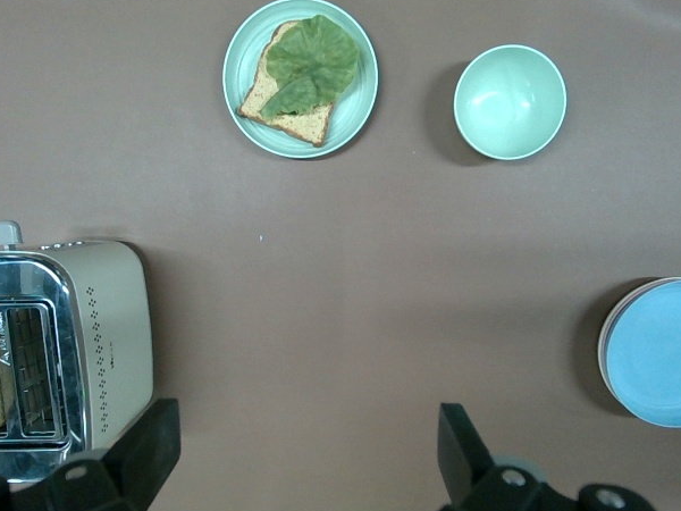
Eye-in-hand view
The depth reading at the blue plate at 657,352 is 60 centimeters.
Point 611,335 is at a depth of 58 centimeters.
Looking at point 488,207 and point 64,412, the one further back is point 488,207.
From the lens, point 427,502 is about 65 centimeters away.
